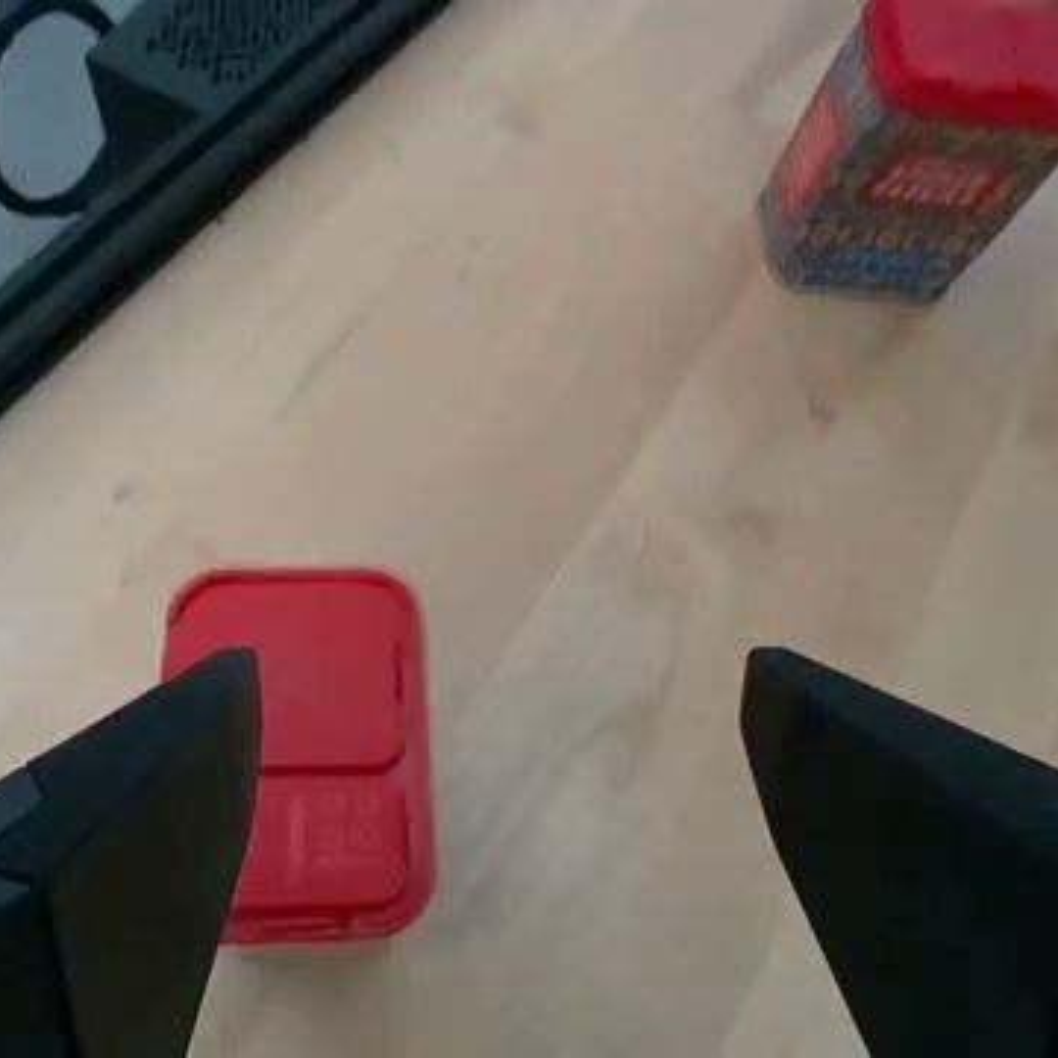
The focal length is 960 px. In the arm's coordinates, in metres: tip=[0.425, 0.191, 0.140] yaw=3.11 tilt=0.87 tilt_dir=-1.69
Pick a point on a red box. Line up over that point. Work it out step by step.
Red box: pixel (336, 868)
Going straight down, the gripper lands at: (438, 826)
Gap right in the image ~ -0.018 m
Gap up in the image ~ -0.008 m
Image right, in the arm's axes = (cos(yaw), sin(yaw)) = (cos(3.11), sin(3.11)) = (-1.000, 0.032)
Image up, in the arm's axes = (-sin(yaw), cos(yaw)) = (-0.032, -1.000)
Move = gap right * image right + gap up * image up = -0.018 * (-1.000, 0.032) + (-0.008) * (-0.032, -1.000) = (0.018, 0.007) m
New position = tip + move = (0.425, 0.191) + (0.018, 0.007) = (0.443, 0.198) m
Length of the move = sqrt(0.018**2 + 0.007**2) = 0.019 m
Already lined up (within 0.02 m)? 0.019 < 0.02, so yes
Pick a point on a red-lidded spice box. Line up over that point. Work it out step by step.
Red-lidded spice box: pixel (956, 101)
Going straight down, the gripper lands at: (438, 826)
Gap right in the image ~ 0.142 m
Gap up in the image ~ 0.193 m
Image right, in the arm's axes = (cos(yaw), sin(yaw)) = (cos(3.11), sin(3.11)) = (-1.000, 0.032)
Image up, in the arm's axes = (-sin(yaw), cos(yaw)) = (-0.032, -1.000)
Move = gap right * image right + gap up * image up = 0.142 * (-1.000, 0.032) + 0.193 * (-0.032, -1.000) = (-0.148, -0.188) m
New position = tip + move = (0.425, 0.191) + (-0.148, -0.188) = (0.277, 0.003) m
Length of the move = sqrt((-0.148)**2 + (-0.188)**2) = 0.239 m
Already lined up (within 0.02 m)? 0.239 >= 0.02, so no
